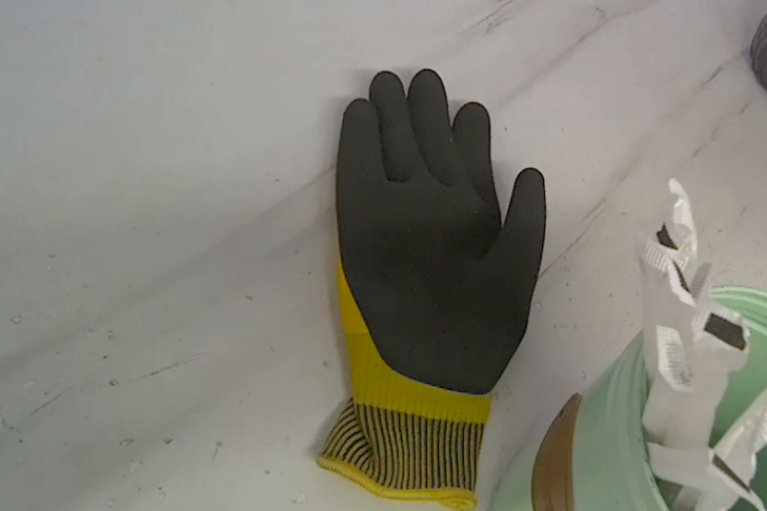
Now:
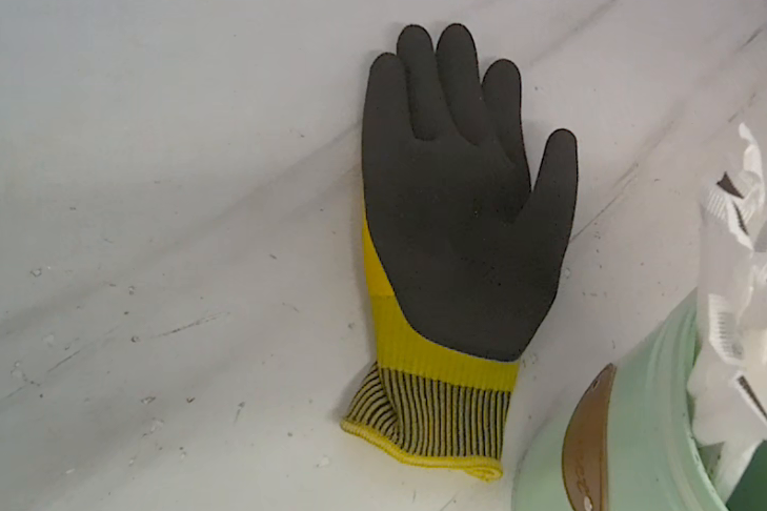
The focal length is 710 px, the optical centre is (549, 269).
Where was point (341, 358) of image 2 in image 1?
[317, 395]
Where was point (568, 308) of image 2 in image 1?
[538, 341]
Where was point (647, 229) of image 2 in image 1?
[615, 262]
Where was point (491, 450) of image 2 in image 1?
[466, 481]
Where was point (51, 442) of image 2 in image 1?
[30, 486]
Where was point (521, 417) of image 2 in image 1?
[494, 449]
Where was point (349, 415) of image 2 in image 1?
[325, 452]
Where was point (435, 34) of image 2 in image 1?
[405, 79]
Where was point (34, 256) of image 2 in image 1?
[14, 303]
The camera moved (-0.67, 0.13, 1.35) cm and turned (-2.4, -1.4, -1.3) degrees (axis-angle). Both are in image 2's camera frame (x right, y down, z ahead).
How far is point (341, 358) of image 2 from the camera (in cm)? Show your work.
In image 1: (317, 395)
Lens distortion: small, but non-square pixels can throw off triangulation
Depth by eye ≈ 33.1 cm
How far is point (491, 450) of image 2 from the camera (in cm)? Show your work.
In image 1: (466, 481)
Lens distortion: small, but non-square pixels can throw off triangulation
Depth by eye ≈ 32.9 cm
